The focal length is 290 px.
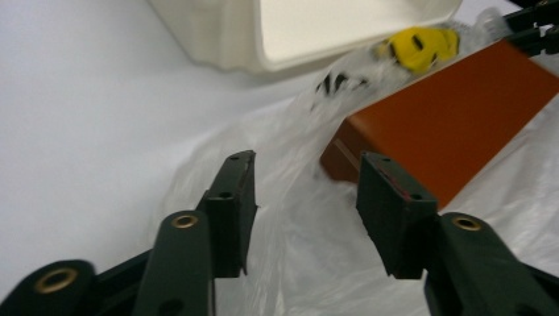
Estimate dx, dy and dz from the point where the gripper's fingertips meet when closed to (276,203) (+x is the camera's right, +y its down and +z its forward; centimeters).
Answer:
(-1.2, 1.7, 3.2)

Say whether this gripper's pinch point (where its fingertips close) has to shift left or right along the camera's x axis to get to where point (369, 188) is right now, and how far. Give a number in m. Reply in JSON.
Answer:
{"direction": "right", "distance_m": 0.018}

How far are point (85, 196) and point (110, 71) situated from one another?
0.291ft

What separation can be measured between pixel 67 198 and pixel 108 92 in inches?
2.77

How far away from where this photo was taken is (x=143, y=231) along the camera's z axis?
13.0 centimetres

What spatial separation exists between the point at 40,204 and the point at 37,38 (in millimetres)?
123

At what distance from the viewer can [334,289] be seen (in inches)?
5.07

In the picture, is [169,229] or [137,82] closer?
[169,229]

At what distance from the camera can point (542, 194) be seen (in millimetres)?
199

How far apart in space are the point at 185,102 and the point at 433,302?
0.535 ft

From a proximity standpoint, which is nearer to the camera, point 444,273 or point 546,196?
point 444,273

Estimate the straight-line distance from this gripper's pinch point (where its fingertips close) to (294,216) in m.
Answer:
0.040

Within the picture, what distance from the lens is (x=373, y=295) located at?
0.431 ft

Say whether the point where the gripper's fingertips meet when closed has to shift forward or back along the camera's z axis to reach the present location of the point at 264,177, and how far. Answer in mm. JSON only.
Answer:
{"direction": "forward", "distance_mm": 44}

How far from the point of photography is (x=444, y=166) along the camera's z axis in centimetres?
11.9

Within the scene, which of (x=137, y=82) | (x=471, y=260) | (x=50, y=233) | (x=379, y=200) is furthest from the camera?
(x=137, y=82)

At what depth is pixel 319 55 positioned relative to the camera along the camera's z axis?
0.661 ft

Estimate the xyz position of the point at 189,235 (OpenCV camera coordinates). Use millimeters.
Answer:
(-20, 18, 64)

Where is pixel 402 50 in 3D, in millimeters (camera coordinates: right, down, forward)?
(85, -73, 193)

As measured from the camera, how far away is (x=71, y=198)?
132mm

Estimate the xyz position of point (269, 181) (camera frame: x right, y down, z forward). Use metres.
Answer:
(-0.005, 0.013, 0.155)

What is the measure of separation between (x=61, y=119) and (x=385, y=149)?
0.167 m

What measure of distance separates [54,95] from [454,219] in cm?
20.1

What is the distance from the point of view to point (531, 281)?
51 mm

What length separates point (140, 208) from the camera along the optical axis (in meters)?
0.136

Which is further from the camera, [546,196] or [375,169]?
[546,196]

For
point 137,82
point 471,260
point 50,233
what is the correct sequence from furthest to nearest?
point 137,82 > point 50,233 > point 471,260
